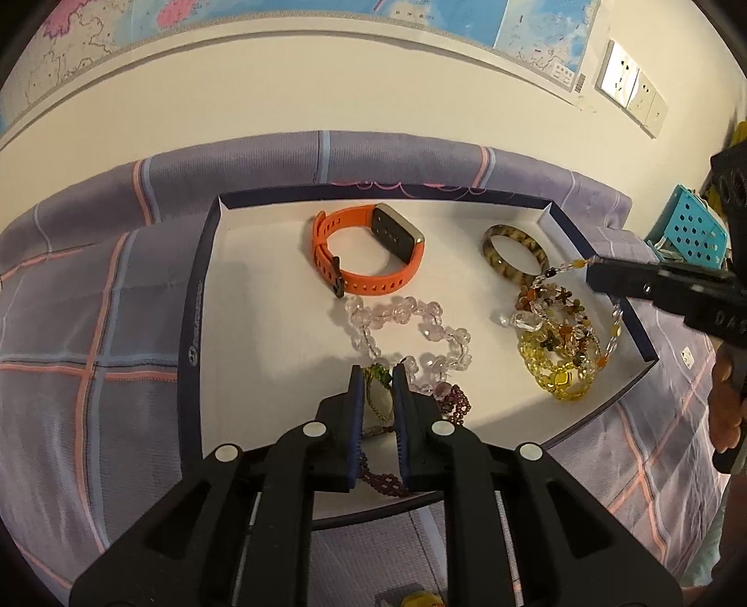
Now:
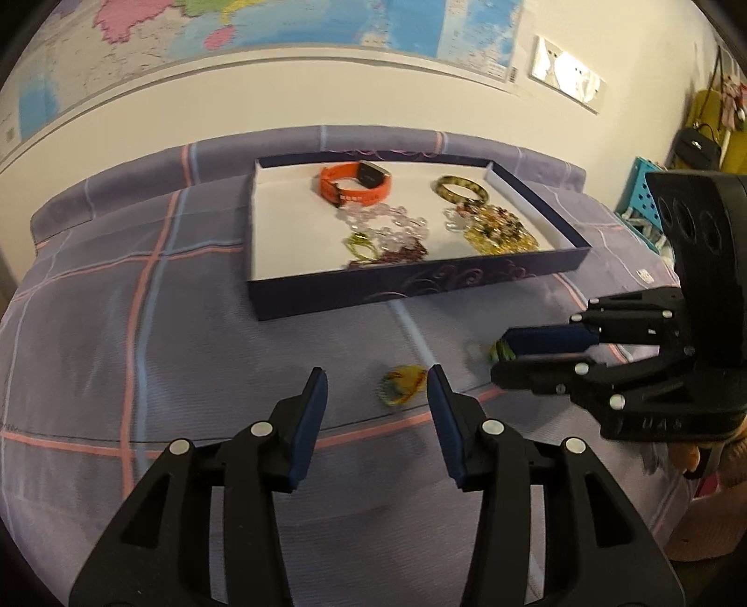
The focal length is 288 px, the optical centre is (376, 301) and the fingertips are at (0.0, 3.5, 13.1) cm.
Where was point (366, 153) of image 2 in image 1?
[387, 188]
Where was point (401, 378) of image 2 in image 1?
out of view
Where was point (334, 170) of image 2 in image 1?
[336, 217]
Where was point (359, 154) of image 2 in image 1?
[376, 188]
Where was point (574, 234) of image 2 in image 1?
[644, 337]
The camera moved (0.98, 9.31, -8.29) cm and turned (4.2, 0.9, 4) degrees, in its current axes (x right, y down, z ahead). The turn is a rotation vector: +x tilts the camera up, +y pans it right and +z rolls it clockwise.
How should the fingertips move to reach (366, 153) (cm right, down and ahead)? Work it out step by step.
Same point in image 1: (387, 188)
Lens distortion: too large to triangulate
Depth ≈ 28.0 cm
Right of the camera ≈ -1.0 cm
Down from the camera ≈ -15.8 cm
From the fingertips = (right, down, depth) - fingertips = (-1.0, -15.8, 28.0) - (0.0, 3.5, 13.1) = (-1.0, -19.3, 14.9) cm
Between the fingers? no
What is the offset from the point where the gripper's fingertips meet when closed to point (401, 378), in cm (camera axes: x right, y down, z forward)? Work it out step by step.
Same point in image 1: out of view, so can't triangulate
Depth ≈ 13.5 cm
Right of the camera = (x - centre x) · depth / focal length = (401 - 376) · 13.5 / 288 = 1.2 cm
Down from the camera = (y - centre y) · depth / focal length = (378 - 301) · 13.5 / 288 = 3.6 cm
From the fingertips = (right, down, depth) - fingertips = (1.2, 3.6, 13.5) - (0.0, 3.5, 13.1) = (1.2, 0.1, 0.4) cm
Between the fingers? yes
